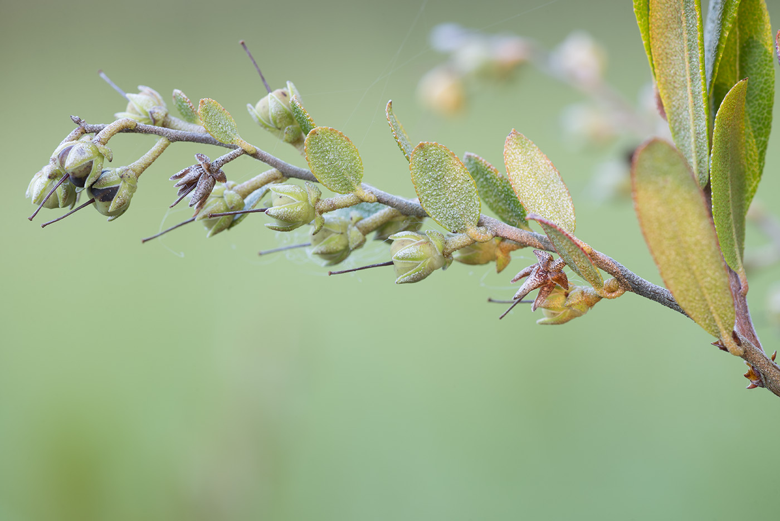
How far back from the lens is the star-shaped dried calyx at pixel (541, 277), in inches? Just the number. 2.4
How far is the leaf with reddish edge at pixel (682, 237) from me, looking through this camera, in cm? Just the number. 5.1
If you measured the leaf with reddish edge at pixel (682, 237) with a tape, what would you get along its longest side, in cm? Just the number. 1.7
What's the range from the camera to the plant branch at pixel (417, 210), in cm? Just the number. 6.7
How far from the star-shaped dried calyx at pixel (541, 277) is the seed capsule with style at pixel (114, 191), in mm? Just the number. 41
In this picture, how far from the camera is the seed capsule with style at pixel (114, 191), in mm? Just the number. 65
